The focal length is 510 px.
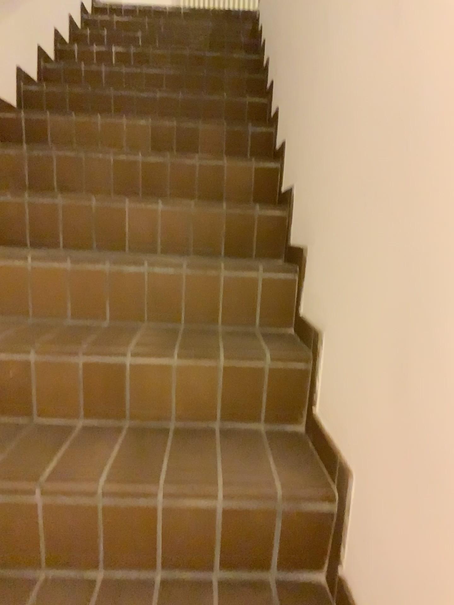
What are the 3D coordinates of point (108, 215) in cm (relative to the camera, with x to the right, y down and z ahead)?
(-39, -27, 166)

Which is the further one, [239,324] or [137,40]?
[137,40]

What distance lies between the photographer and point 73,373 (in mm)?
1145

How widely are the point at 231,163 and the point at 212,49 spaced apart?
4.59ft

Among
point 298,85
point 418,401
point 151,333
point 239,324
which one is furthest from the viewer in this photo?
point 298,85

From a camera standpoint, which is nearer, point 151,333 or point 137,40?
point 151,333

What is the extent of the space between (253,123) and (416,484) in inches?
77.2

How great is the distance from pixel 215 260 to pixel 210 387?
0.48 metres

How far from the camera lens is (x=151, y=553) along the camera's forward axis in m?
0.92

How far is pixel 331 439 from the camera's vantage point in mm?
989

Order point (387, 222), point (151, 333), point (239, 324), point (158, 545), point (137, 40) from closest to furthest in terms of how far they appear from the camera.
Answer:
point (387, 222)
point (158, 545)
point (151, 333)
point (239, 324)
point (137, 40)

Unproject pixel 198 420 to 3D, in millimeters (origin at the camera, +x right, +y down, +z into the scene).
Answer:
(-64, 293, 1184)

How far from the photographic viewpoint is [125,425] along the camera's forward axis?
3.69 feet

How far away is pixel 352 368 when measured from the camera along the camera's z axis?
89 centimetres

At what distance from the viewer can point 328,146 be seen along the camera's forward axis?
3.86 ft

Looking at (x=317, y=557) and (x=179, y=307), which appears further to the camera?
(x=179, y=307)

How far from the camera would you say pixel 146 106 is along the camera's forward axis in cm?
229

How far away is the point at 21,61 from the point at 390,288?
7.73 feet

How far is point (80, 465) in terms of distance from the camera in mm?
935

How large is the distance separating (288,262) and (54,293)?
2.16 ft

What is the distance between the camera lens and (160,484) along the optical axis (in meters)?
0.93

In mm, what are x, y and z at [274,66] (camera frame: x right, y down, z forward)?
(221, -1053, 2316)

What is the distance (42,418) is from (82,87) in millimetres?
1848
